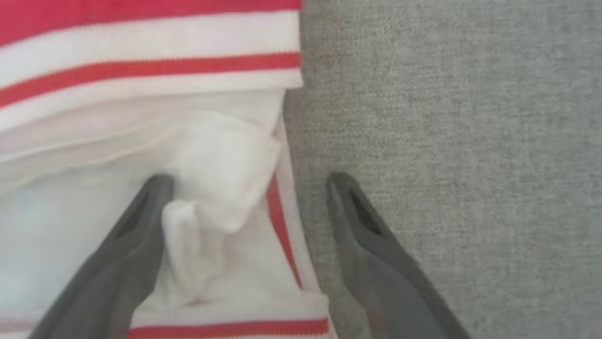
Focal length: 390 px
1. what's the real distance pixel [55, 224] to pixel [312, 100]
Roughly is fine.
75 millimeters
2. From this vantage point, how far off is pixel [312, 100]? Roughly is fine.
101 millimeters
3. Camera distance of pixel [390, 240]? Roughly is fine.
86 millimeters
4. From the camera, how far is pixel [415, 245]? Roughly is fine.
104 millimeters
